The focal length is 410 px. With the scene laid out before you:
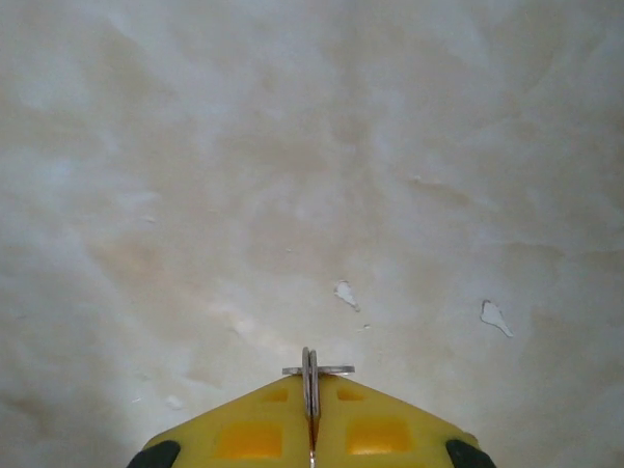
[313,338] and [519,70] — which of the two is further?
[313,338]

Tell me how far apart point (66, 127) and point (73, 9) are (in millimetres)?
37

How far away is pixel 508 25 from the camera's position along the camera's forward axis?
12.2 centimetres

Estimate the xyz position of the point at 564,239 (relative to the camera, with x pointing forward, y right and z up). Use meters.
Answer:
(0.135, 0.084, -0.002)

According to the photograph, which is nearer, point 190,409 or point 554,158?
point 554,158

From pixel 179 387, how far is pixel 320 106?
11.6 centimetres

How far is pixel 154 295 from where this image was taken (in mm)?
147

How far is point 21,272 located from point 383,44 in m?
0.15

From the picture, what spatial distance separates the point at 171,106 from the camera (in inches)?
5.21

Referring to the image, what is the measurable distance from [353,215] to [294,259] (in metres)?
0.03

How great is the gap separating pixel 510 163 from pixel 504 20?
43 mm

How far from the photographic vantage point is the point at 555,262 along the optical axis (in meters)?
0.14

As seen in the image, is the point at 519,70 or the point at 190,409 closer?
the point at 519,70

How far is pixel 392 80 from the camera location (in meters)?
0.13

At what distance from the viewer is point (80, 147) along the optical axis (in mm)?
137

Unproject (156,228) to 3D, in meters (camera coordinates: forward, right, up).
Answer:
(0.142, -0.055, 0.002)

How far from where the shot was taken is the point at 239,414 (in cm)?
7.2

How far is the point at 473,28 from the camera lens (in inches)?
4.83

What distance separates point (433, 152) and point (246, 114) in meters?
0.06

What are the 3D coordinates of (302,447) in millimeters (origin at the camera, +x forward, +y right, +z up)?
(62, -1, -33)

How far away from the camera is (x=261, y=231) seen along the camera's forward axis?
0.14 metres
